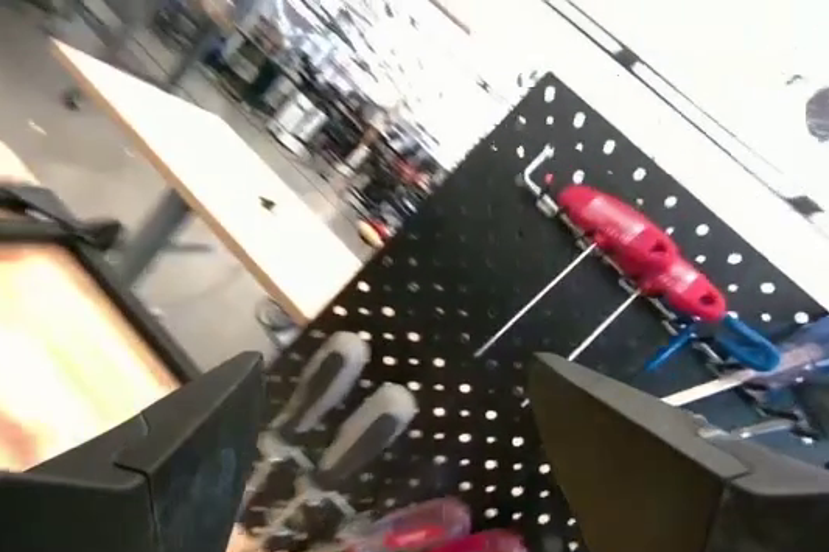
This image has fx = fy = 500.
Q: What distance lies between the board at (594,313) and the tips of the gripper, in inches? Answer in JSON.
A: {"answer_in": 10.1}
